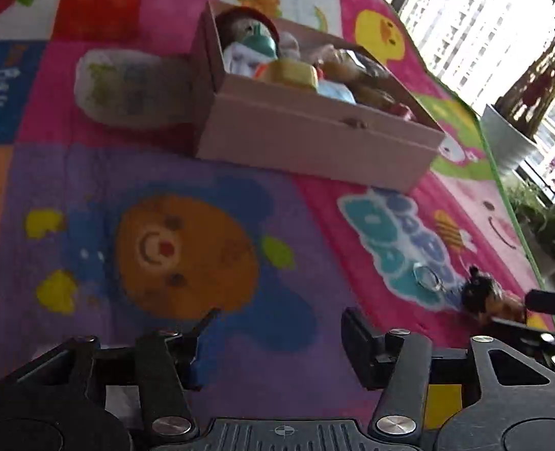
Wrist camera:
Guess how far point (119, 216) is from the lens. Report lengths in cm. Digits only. 20.1
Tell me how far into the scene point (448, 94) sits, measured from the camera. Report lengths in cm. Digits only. 61.6
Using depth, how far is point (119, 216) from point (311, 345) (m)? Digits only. 0.126
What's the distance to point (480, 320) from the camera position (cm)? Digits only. 24.5
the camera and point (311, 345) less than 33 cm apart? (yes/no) yes
